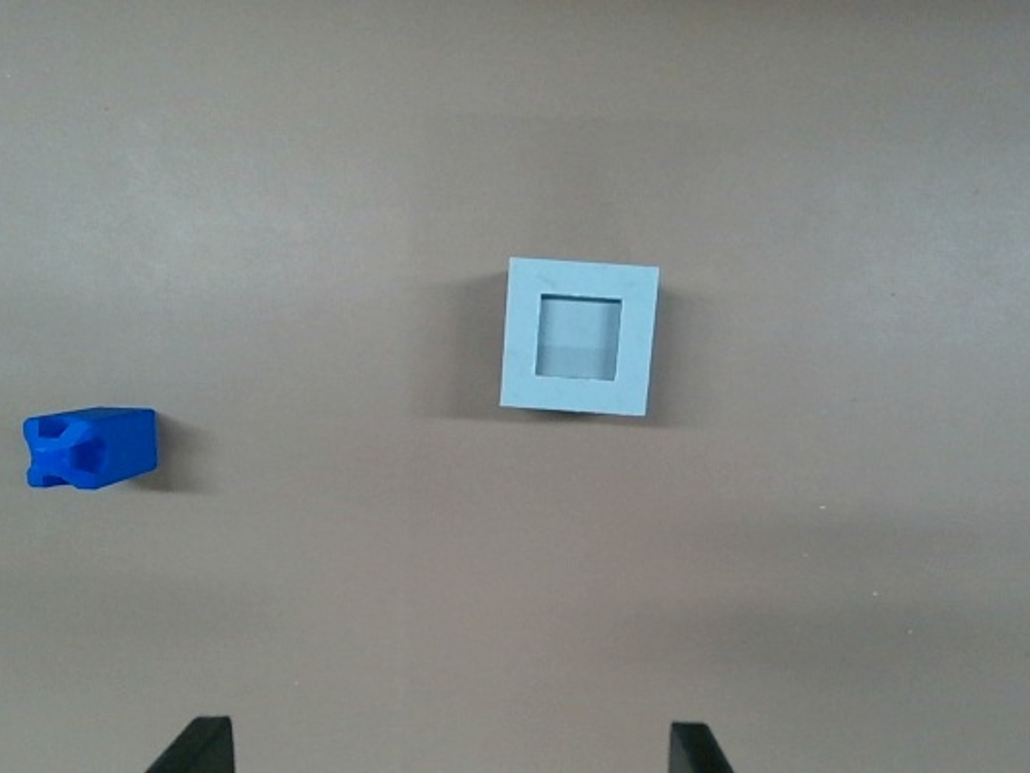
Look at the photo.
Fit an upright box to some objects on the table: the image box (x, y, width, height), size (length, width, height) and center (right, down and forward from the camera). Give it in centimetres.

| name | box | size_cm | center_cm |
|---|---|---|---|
| blue plastic block | [23, 408, 135, 81] | [5.0, 4.9, 8.8] | [-28.5, 3.8, 50.7] |

